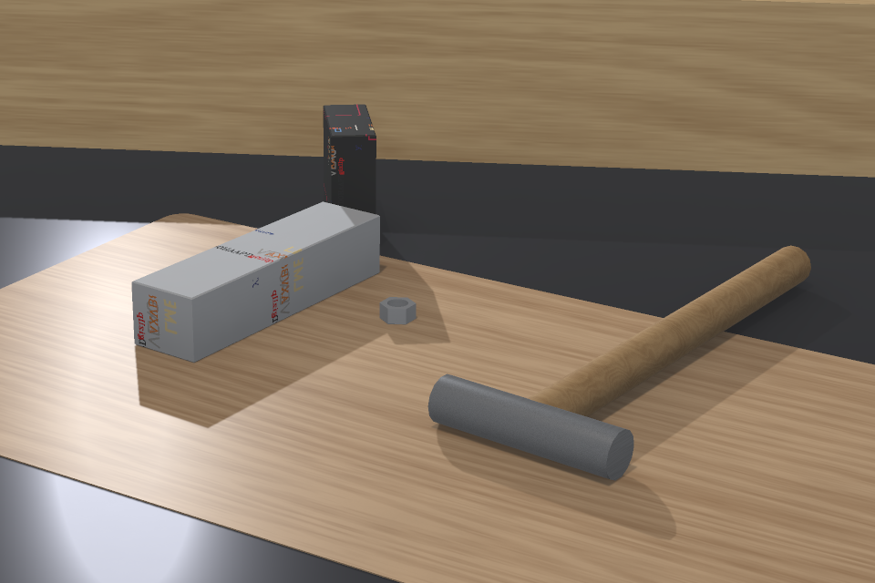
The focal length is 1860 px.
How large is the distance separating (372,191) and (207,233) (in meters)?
0.124

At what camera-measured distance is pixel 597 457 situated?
36.48 inches

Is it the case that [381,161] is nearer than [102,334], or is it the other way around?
[102,334]

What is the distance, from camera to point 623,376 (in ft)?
3.325

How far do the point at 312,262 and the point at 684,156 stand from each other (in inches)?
16.86

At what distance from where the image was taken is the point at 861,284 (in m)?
1.201

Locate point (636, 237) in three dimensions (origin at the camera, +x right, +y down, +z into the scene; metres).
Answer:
(0.137, -0.037, 1.280)

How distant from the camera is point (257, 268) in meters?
1.098

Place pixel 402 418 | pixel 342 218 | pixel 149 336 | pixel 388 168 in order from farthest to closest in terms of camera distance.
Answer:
1. pixel 388 168
2. pixel 342 218
3. pixel 149 336
4. pixel 402 418

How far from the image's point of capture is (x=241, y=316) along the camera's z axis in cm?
109.3

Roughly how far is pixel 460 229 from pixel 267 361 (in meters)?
0.261

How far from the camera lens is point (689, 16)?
142.1 cm

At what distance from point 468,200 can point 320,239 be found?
225mm

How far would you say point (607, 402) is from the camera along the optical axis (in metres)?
1.005

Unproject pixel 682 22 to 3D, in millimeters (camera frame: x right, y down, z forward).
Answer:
(187, -206, 1423)

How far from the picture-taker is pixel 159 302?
1.067 m
